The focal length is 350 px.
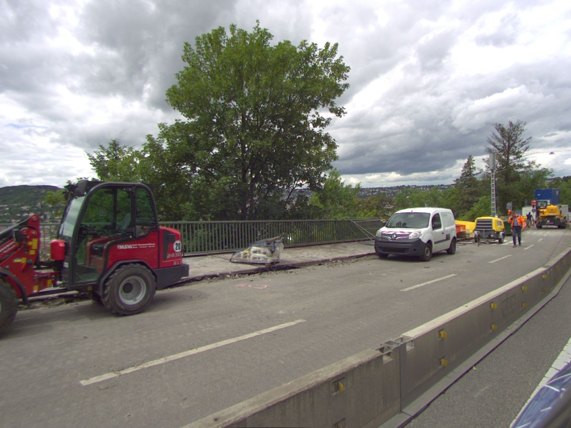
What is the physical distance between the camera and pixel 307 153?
16.2 m

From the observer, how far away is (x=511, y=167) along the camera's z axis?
59.3m

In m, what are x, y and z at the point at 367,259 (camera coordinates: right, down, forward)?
(2.80, 1.50, 12.36)

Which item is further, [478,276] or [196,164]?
[196,164]

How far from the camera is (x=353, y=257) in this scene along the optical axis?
41.1 feet

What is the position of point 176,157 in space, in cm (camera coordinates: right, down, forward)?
(-431, -213, 1378)

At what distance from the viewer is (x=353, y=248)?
46.2 feet

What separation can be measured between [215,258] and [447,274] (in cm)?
627

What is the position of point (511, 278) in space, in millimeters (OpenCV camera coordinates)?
(5235, 1428, 8460)

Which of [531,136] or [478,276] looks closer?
[478,276]

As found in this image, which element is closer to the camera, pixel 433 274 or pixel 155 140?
pixel 433 274

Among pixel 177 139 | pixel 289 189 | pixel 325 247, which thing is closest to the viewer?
pixel 177 139

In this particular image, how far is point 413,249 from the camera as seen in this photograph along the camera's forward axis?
459 inches

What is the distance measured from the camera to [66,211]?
554 cm

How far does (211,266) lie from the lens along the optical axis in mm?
9112

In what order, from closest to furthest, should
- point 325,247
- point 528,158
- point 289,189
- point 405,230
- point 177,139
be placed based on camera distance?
point 405,230 → point 177,139 → point 325,247 → point 289,189 → point 528,158

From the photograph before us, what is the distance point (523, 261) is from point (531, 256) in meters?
1.59

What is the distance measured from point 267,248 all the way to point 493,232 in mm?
14590

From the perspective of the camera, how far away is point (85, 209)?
196 inches

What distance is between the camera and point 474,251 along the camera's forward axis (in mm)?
14197

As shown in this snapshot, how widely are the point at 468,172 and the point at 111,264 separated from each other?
2784 inches

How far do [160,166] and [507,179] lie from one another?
64087 mm

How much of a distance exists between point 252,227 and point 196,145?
426cm
